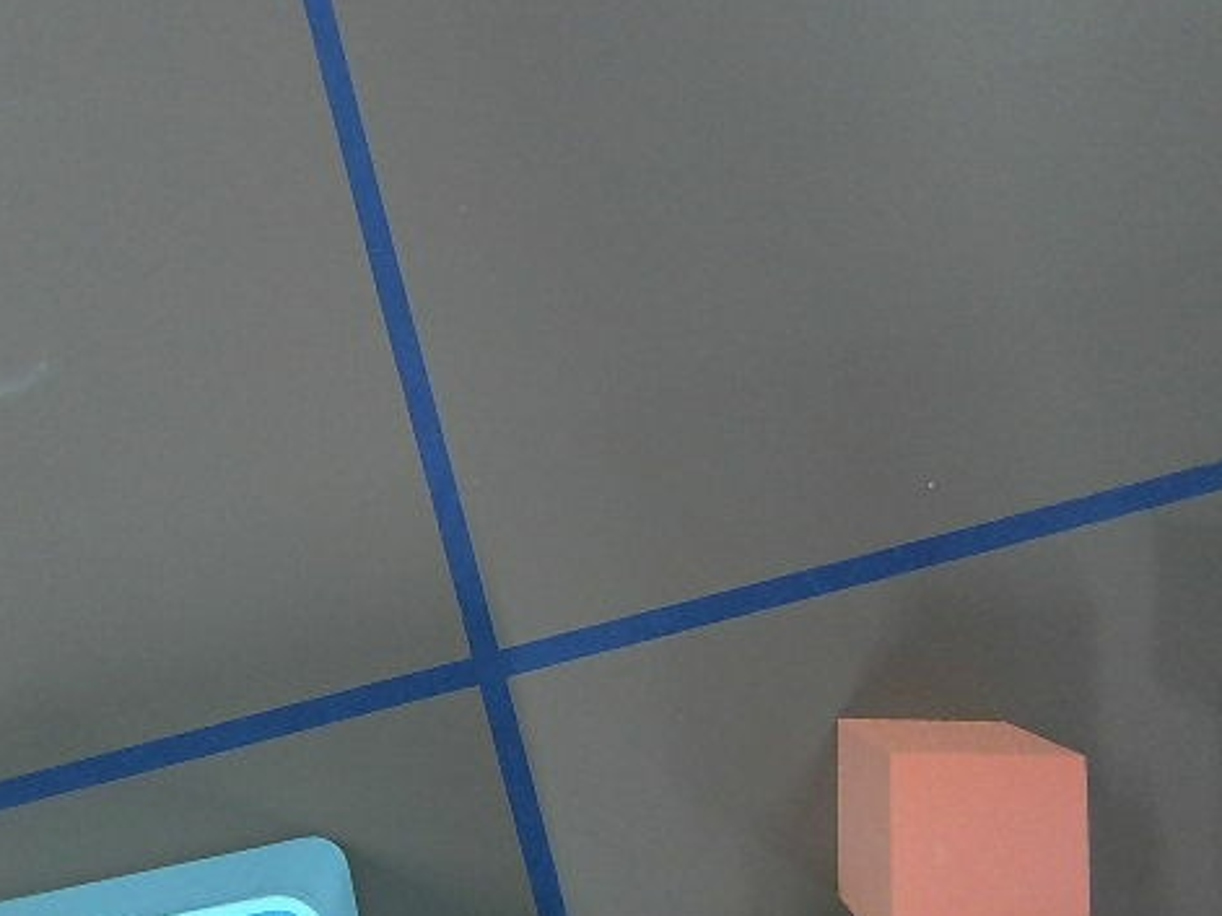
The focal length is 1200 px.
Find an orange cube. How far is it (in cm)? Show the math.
Location: (961, 816)
Endpoints: (839, 840), (1088, 840)
Apparent size = 1088 - 839 = 249 px
Physical size: about 7.8 cm
Depth = focal length * physical size / apparent size = 1200 * 7.8 / 249 = 37.6 cm
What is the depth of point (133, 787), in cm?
43.2
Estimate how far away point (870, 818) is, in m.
0.389
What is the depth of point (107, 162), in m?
0.447
